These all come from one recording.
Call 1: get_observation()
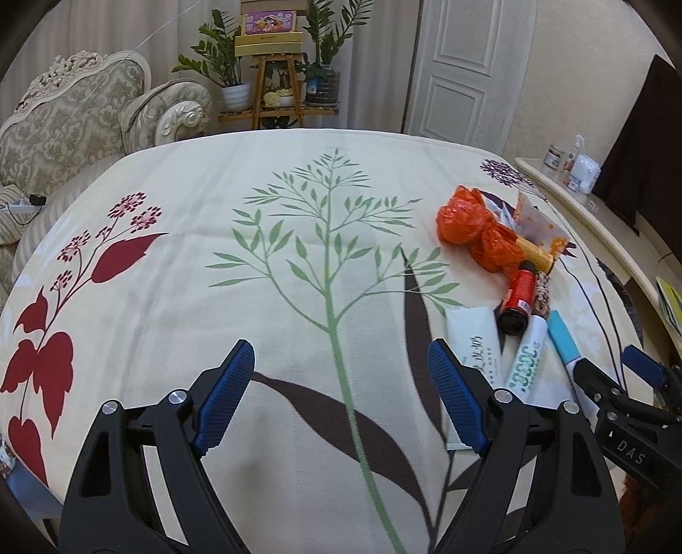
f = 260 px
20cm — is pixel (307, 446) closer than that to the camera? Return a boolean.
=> True
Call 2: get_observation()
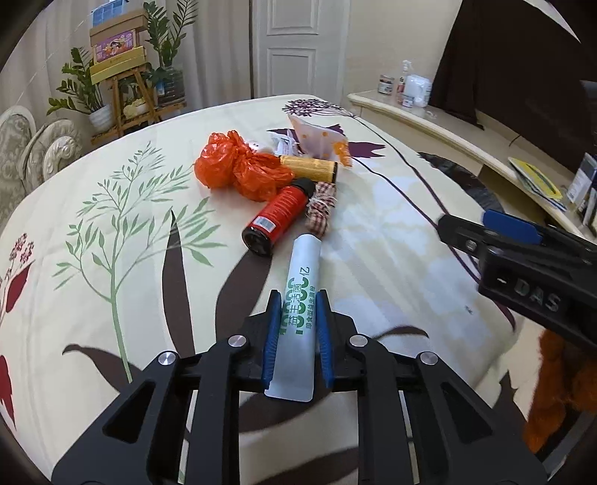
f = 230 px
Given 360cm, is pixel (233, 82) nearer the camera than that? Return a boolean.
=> True
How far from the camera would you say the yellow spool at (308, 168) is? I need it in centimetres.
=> 18.9cm
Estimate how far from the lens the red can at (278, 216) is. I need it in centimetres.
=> 14.6cm
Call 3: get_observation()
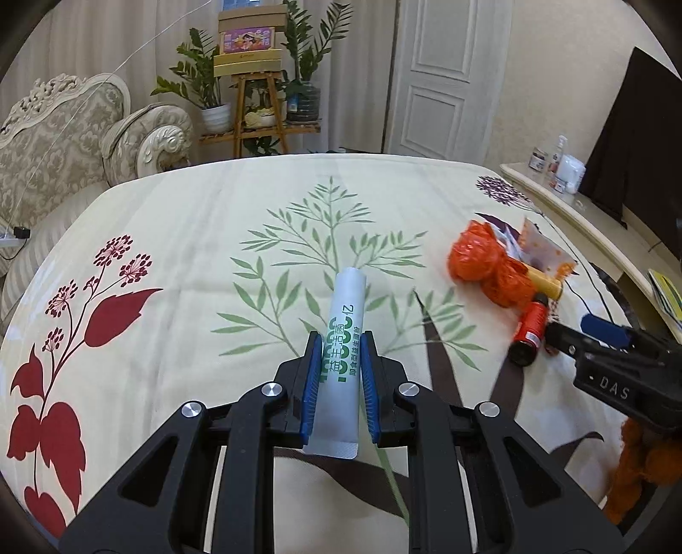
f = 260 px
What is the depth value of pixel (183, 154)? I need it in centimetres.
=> 78.0cm
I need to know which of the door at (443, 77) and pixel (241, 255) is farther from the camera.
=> The door at (443, 77)
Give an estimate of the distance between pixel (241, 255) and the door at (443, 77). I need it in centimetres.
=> 193.7cm
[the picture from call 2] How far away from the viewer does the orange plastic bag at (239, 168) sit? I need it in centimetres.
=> 16.9cm
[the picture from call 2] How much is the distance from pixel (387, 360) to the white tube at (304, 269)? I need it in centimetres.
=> 7.1cm
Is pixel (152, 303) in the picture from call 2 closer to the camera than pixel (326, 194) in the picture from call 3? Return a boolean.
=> True
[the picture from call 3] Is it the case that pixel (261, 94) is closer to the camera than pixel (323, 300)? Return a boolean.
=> False
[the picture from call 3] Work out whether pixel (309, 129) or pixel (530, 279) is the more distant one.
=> Pixel (309, 129)
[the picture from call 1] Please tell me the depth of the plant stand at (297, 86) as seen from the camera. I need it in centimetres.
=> 94.5cm
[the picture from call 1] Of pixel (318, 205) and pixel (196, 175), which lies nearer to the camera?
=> Pixel (318, 205)
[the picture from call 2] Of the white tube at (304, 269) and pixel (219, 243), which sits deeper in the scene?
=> Pixel (219, 243)
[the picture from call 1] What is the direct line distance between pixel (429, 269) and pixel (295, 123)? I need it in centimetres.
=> 122.6cm
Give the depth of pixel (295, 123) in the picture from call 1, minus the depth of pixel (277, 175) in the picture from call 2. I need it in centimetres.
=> 95.4cm
